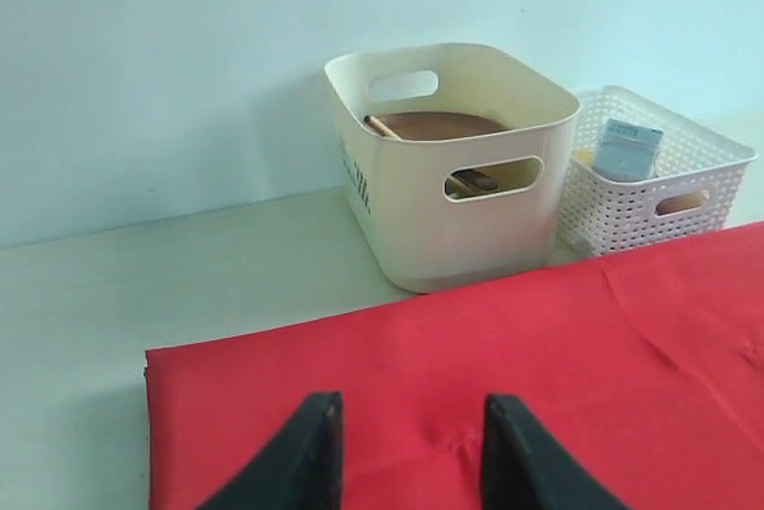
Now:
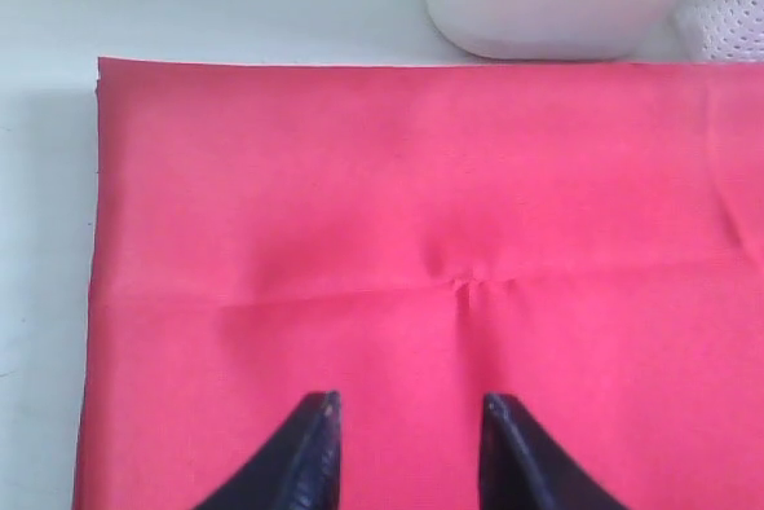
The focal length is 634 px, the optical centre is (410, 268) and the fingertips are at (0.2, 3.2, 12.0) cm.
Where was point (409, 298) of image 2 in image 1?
[417, 467]
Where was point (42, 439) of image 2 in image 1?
out of view
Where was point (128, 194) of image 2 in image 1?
[174, 443]
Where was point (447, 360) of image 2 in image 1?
[457, 506]
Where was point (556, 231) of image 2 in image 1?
[524, 391]
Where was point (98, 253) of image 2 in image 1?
[153, 487]
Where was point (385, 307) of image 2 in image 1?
[399, 478]
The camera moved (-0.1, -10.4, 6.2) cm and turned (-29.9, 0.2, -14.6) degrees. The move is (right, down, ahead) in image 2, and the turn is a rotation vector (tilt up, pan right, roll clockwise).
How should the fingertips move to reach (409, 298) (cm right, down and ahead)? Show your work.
In image 1: (417, 467)
Lens distortion: small
Without the rotation = (417, 467) rotated by (29.9, -0.2, 14.6) degrees = (408, 126)
Disparity in y = 126 − 298 = -172 px
Pixels from centre = 126 − 268 = -142 px
Depth = (focal length × move down − pixels from centre × move ahead) / disparity = (634 × (-10.4) − (-142) × 6.2) / (-172) = (-6593.6 − (-880.4)) / (-172) = -5713.2 / (-172) = 33.2 cm
Right of the camera = (x − centre x) × depth / focal length = (409 − 410) × 33.2 / 634 = -0.1 cm
Down from the camera = (y − centre y) × depth / focal length = (298 − 268) × 33.2 / 634 = 1.6 cm
From the fingertips = (right, down, depth) − fingertips = (-0.1, 1.6, 33.2) − (0.2, 3.2, 12.0) = (-0.3, -1.6, 21.2) cm
Would the fingertips close on that exact spot? no
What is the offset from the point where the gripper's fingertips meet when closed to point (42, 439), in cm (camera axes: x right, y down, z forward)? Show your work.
In image 1: out of view, so can't triangulate
Depth ≈ 28.0 cm
Right of the camera ≈ -16.1 cm
Down from the camera ≈ 7.4 cm
From the fingertips = (right, down, depth) − fingertips = (-16.1, 7.4, 28.0) − (0.2, 3.2, 12.0) = (-16.3, 4.2, 16.0) cm
Would the fingertips close on that exact spot? no
